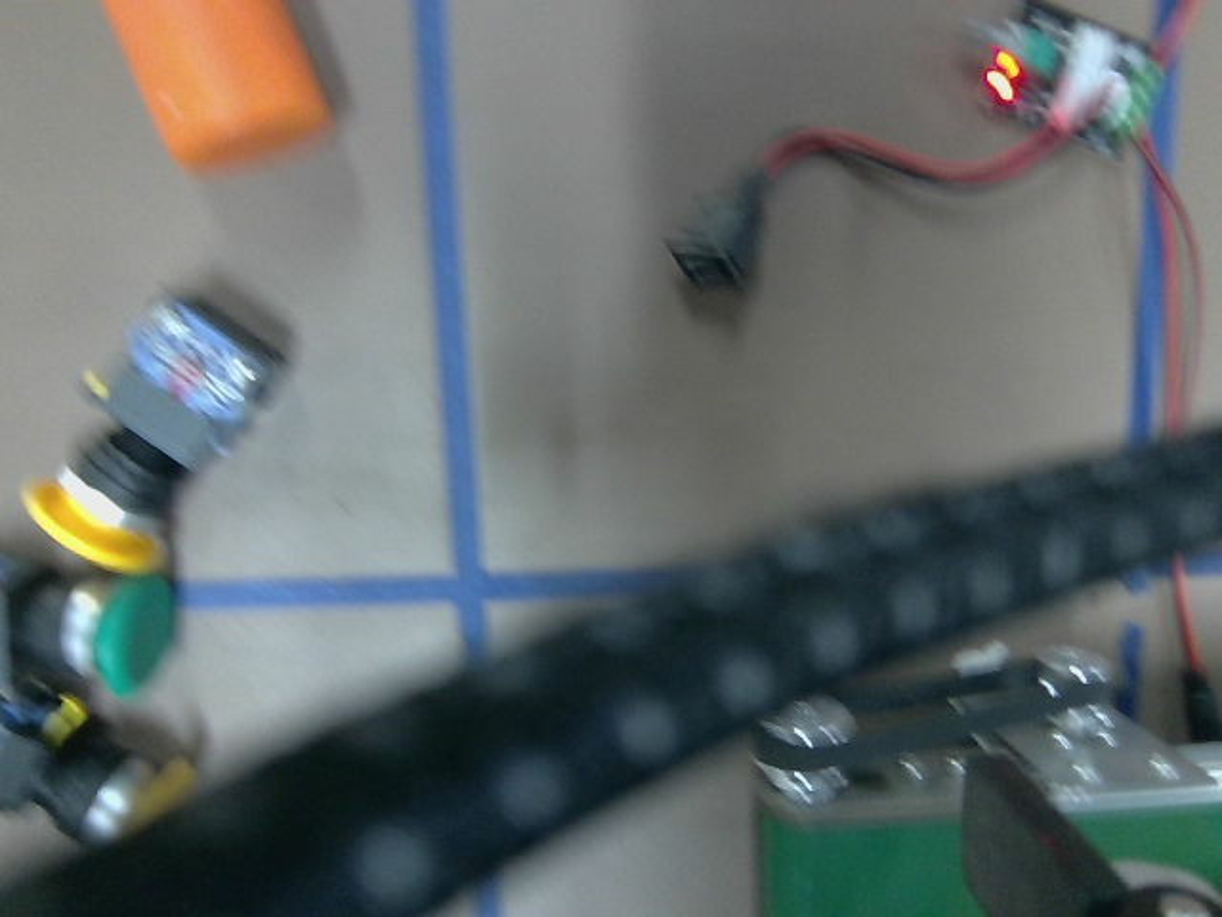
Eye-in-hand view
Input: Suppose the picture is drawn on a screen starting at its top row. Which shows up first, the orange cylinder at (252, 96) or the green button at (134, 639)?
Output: the orange cylinder
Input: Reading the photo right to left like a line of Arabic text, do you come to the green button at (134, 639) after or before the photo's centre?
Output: after
